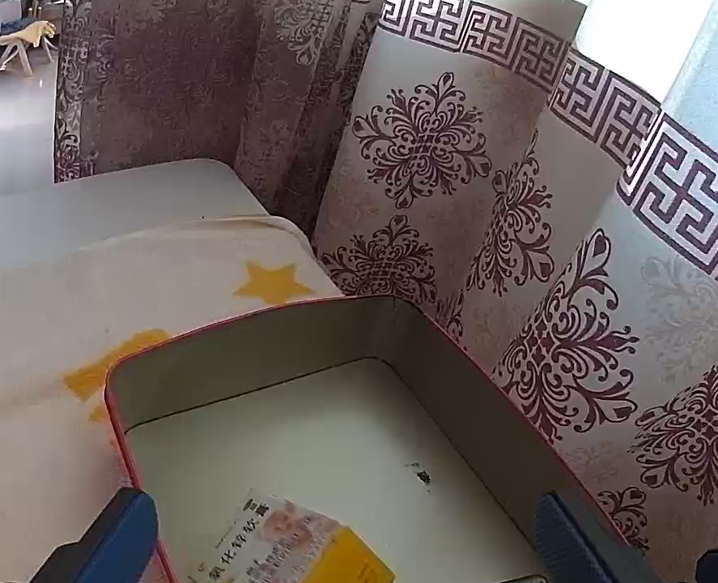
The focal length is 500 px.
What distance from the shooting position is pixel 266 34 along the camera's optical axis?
0.395 meters

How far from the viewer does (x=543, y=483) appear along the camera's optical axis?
227 millimetres

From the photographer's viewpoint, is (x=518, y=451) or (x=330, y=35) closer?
(x=518, y=451)

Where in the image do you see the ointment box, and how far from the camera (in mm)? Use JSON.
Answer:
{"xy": [297, 576], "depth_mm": 136}

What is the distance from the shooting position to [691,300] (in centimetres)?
19.7

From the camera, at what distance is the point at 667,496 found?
0.298 metres

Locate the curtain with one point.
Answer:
[580,236]

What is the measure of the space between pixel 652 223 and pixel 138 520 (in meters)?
0.224

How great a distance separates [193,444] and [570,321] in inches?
8.24

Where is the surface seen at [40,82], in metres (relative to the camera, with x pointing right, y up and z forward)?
(-1.890, 1.330, 2.380)

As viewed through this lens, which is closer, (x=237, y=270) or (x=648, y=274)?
(x=648, y=274)

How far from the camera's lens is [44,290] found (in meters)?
0.303

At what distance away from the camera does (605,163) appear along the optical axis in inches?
11.00

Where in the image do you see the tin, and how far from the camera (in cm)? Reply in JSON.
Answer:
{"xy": [257, 342], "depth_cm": 25.9}

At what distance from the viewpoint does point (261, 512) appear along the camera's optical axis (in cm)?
15.6

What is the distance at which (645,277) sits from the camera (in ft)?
0.674

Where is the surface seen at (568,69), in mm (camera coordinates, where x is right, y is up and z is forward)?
(138, 151, 288)

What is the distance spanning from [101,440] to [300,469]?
0.110m

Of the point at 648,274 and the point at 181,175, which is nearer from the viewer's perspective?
the point at 648,274

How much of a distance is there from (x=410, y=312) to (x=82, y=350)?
0.663 feet
